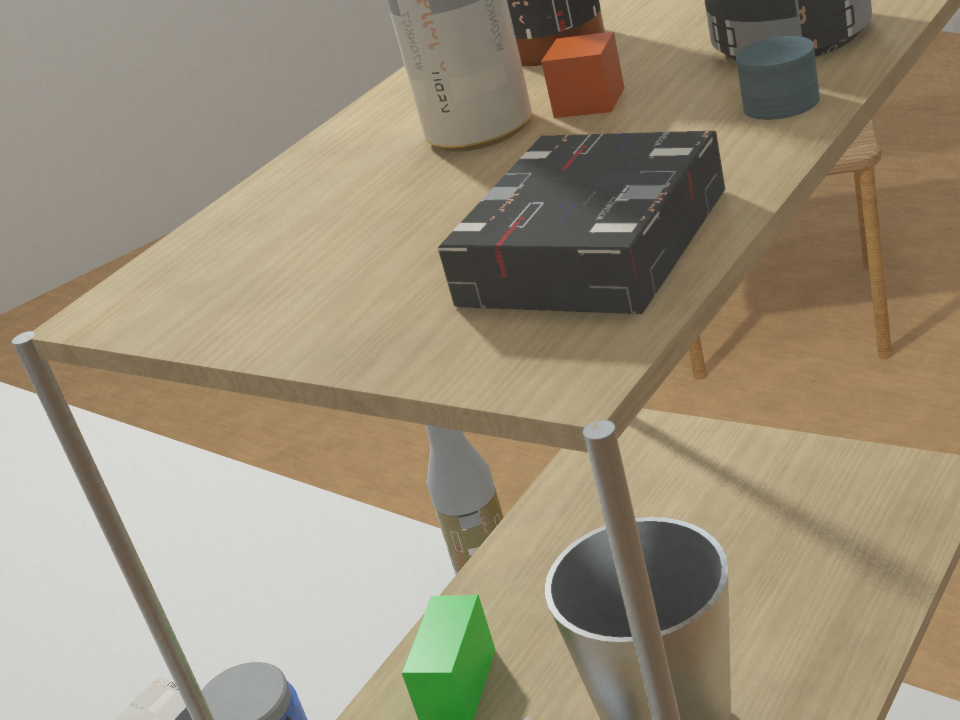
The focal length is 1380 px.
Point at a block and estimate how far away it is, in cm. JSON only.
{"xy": [449, 659], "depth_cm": 74.1}
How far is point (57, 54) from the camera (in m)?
3.949
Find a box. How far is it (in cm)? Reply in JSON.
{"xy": [585, 223], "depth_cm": 48.7}
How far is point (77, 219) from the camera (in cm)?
413.1
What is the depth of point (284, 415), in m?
3.197
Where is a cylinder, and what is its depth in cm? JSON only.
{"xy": [778, 77], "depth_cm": 57.9}
